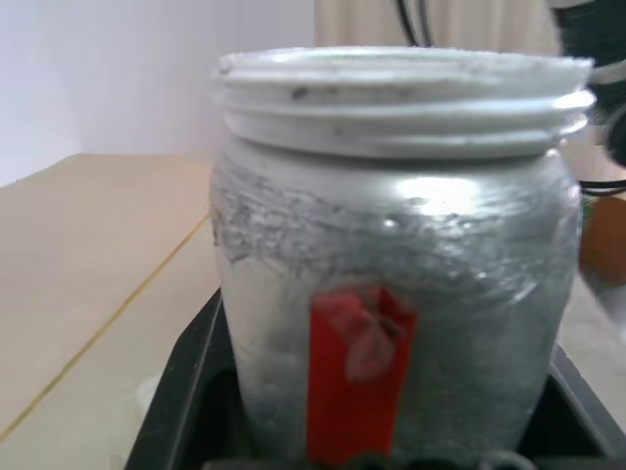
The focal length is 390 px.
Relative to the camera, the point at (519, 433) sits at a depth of 6.2 centimetres.
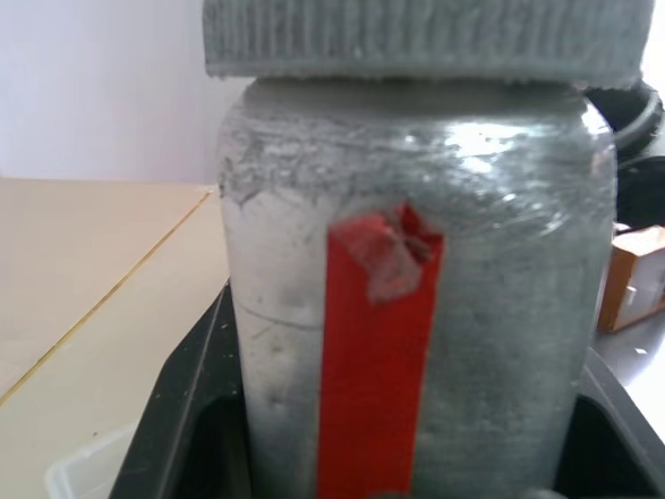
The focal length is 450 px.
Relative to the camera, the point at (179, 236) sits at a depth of 52.0 centimetres.
